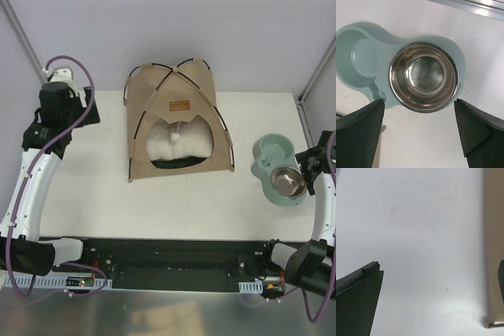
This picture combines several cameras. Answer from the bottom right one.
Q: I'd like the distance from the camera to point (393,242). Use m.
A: ~0.467 m
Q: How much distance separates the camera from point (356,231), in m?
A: ~0.477 m
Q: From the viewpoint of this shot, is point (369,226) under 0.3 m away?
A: No
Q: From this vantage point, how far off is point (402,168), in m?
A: ~0.495 m
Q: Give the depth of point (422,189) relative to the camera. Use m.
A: ~0.484 m
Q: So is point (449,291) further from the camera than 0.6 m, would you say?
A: No
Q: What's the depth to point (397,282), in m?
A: ~0.452 m
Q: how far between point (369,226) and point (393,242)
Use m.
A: ~0.065 m
